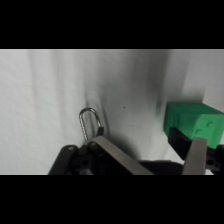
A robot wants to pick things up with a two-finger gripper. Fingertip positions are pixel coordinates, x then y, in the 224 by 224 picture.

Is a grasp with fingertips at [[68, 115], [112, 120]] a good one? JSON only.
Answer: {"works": true}

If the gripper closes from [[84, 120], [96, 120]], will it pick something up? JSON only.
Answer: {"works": false, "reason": "too_narrow"}

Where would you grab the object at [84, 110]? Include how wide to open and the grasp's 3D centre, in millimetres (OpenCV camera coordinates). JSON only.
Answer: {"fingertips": [[71, 121], [110, 115]], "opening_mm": 73, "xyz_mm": [-40, 9, 214]}

